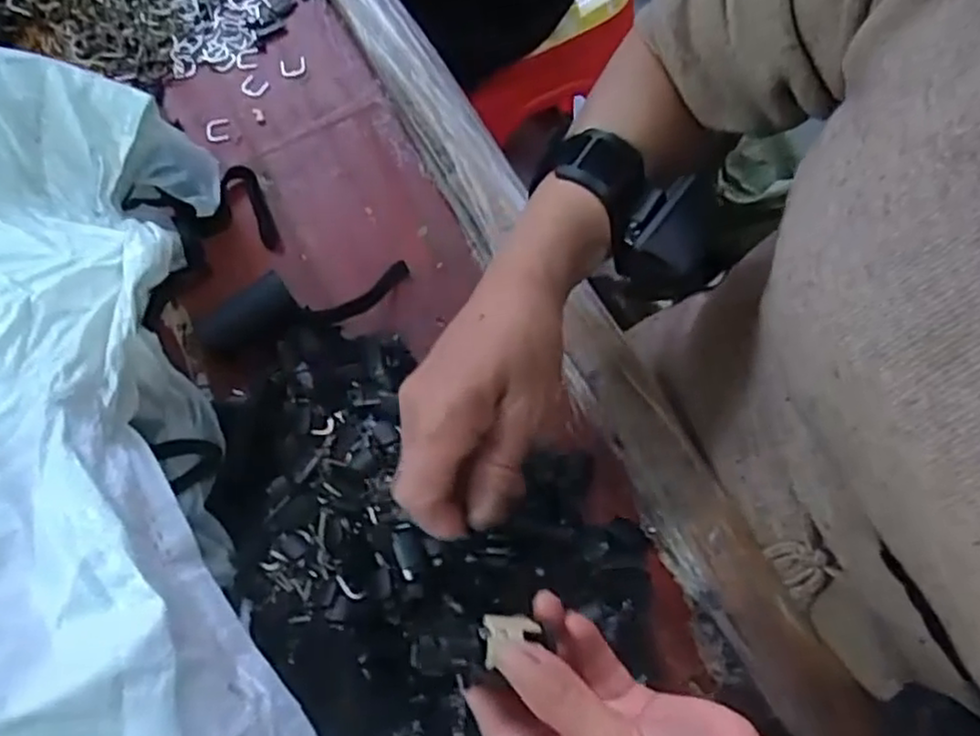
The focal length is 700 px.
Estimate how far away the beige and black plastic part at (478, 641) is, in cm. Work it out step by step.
Edges: (411, 663), (543, 628)
Physical size ≈ 5.3 cm
Size in the image = √((543 − 411)² + (663 − 628)²) = 137 px
Distance from the camera = focal length × physical size / size in the image = 700 × 5.3 / 137 = 27.1 cm
